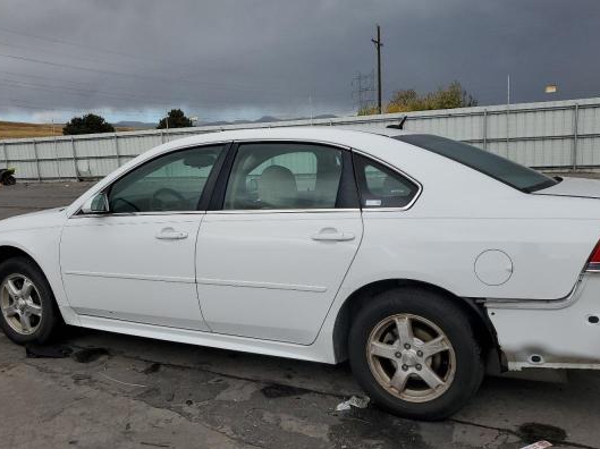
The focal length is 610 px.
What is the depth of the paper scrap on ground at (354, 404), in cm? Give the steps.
Edges: (336, 405), (369, 401)
Physical span ≈ 20.1 cm
Span in the image = √((369 - 336)² + (405 - 401)²) = 33 px
Distance from the camera = focal length × physical span / span in the image = 610 × 20.1 / 33 = 371.5 cm
